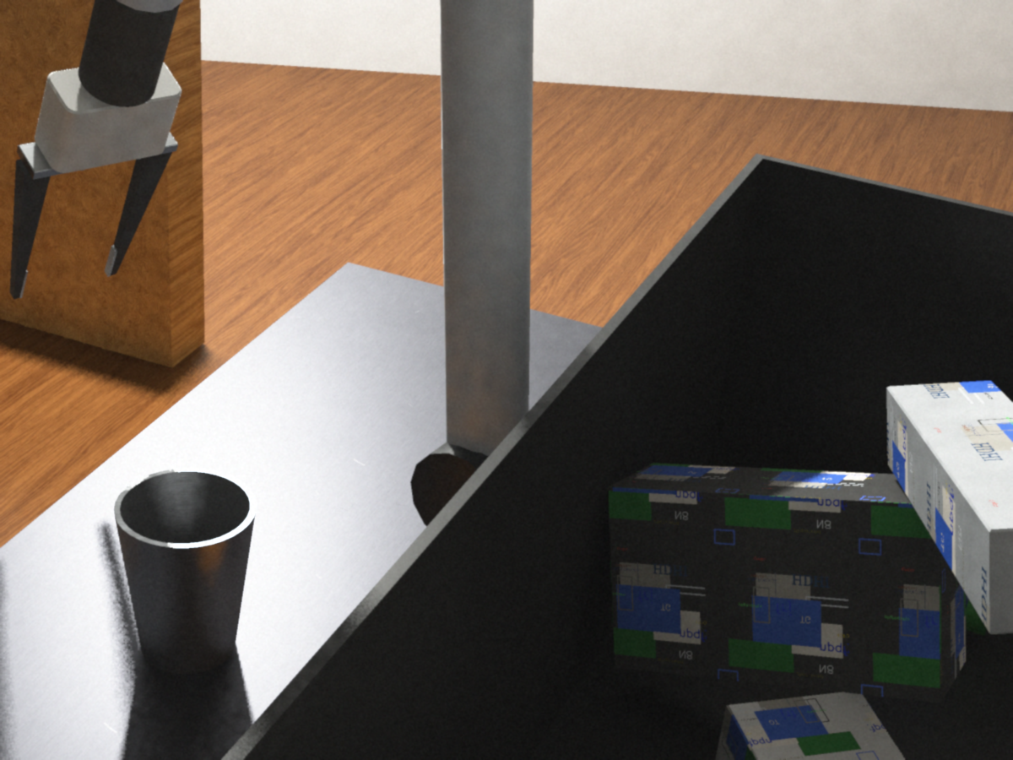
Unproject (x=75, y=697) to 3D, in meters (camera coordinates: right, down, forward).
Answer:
(-0.214, 0.158, 0.778)

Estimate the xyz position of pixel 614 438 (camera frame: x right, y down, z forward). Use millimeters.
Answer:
(52, 28, 747)

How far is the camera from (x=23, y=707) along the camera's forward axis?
769 millimetres

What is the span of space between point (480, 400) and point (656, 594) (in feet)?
0.416

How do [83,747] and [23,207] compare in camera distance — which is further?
[23,207]

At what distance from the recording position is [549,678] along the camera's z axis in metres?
0.756

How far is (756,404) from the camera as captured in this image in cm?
96.2

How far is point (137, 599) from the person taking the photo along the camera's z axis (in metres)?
0.781

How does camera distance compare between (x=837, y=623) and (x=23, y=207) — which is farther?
(x=23, y=207)

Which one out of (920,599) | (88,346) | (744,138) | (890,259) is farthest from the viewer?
(744,138)

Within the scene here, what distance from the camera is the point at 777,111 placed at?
144.48 inches

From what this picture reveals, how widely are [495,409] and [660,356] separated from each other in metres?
0.089

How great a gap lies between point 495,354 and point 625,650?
0.158m

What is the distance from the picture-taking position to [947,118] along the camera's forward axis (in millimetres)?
3731

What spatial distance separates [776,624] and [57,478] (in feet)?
5.168

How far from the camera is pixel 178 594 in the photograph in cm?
76.7

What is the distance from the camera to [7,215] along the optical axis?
2386 mm

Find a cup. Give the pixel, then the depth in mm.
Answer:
(186, 578), 760 mm
